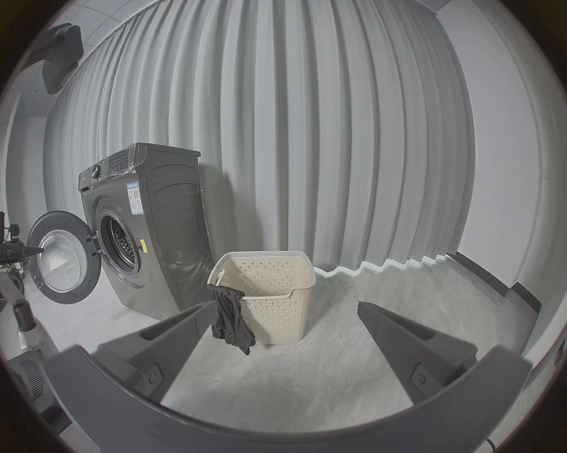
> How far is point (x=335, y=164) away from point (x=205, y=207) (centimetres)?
Close to 84.6 centimetres.
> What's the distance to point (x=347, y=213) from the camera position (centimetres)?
About 98.4 centimetres.
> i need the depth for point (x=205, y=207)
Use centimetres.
Roughly 91.2 centimetres from the viewpoint.
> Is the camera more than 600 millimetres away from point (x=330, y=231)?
yep
